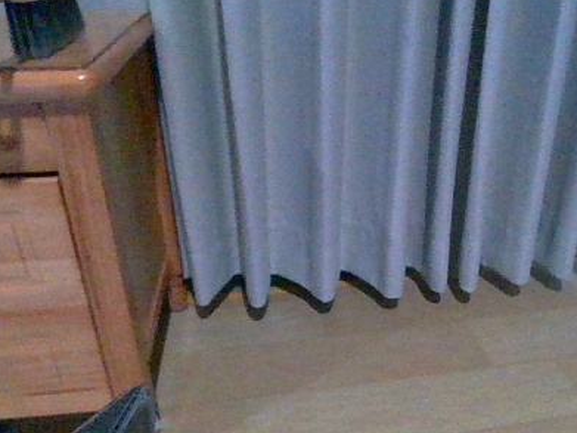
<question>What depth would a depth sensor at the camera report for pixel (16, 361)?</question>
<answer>~668 mm</answer>
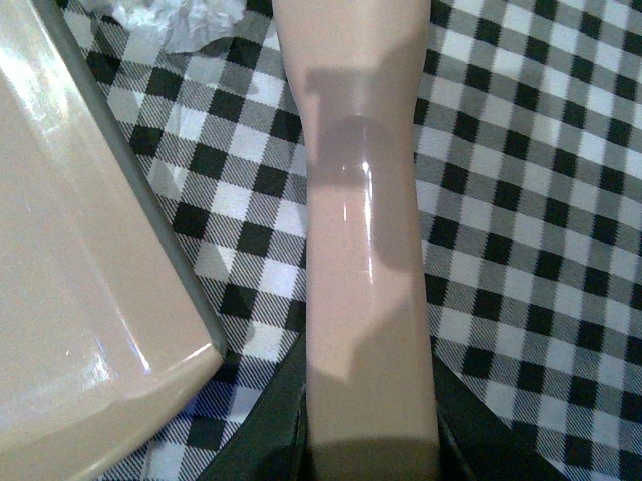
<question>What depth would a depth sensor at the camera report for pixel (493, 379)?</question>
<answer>~133 mm</answer>
